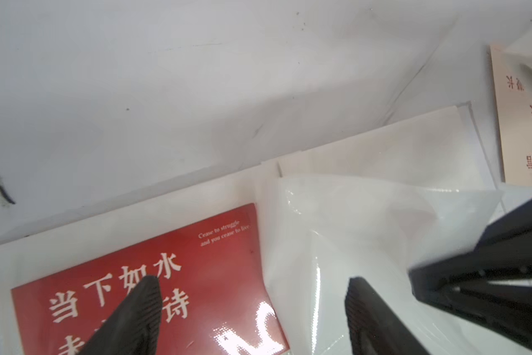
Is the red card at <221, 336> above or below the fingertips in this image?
below

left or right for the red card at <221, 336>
left

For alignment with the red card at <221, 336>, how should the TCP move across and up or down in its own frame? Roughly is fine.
left by 3 cm, down by 10 cm

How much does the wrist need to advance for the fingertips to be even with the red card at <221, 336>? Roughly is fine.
4 cm

